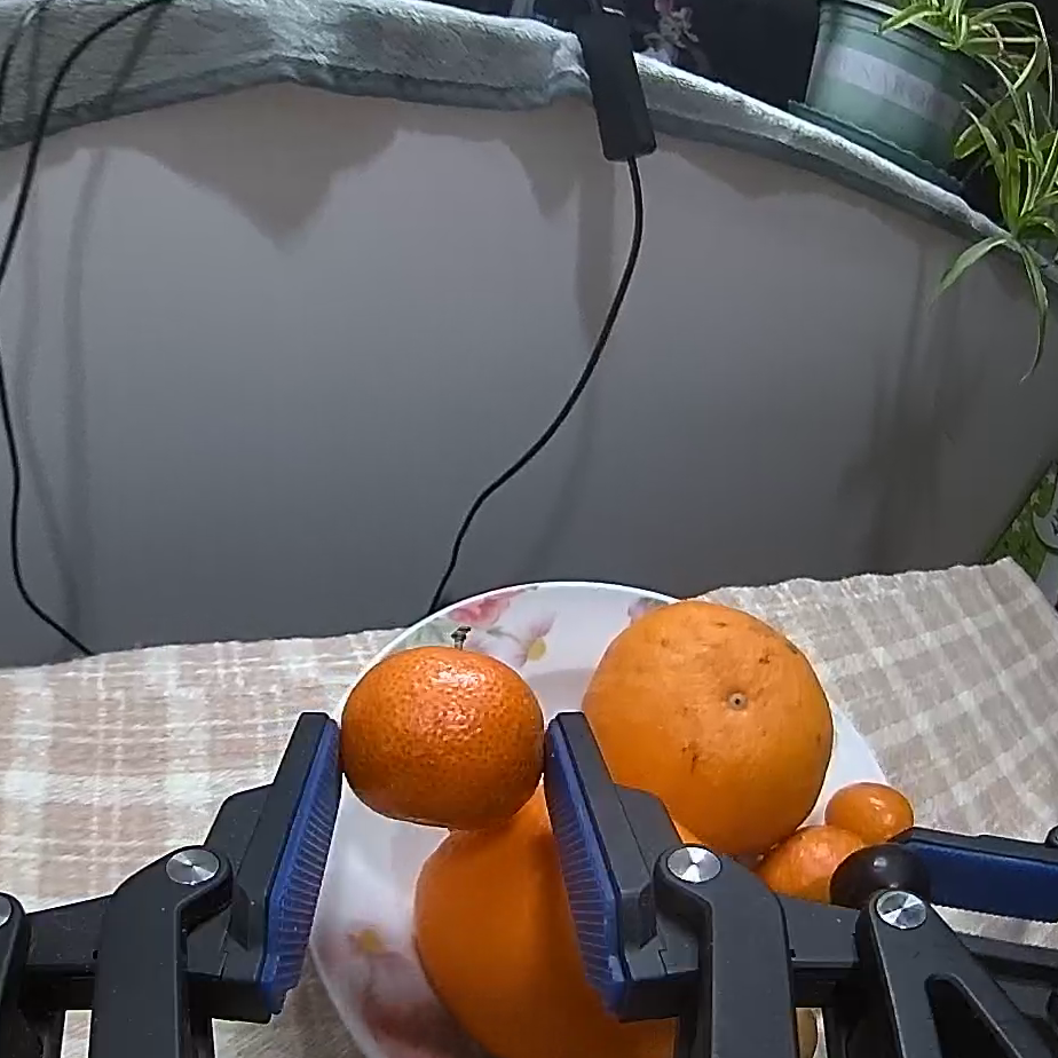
To line the tangerine at pixel column 442, row 737 up vertically with the potted spider plant in the picture, must the tangerine at pixel column 442, row 737 slide to the left?
no
To line the tangerine at pixel column 442, row 737 up vertically with the potted spider plant in the picture, must the tangerine at pixel column 442, row 737 slide to the left?
no
If detections are sorted by top-left-origin y in ascending order, which comes first, the potted spider plant or the tangerine at pixel column 442, row 737?
the potted spider plant
